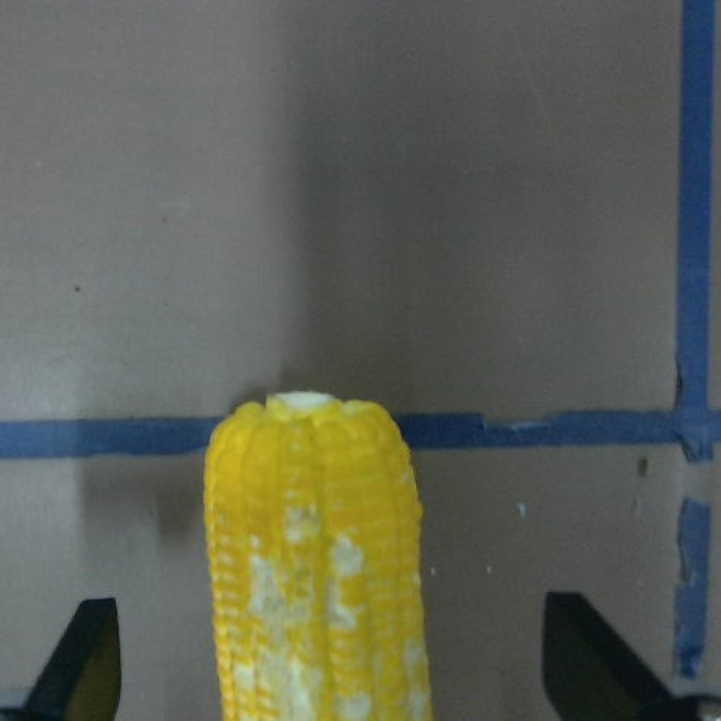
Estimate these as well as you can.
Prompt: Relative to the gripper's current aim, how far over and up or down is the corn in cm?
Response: 0.4 centimeters left, 2.9 centimeters up

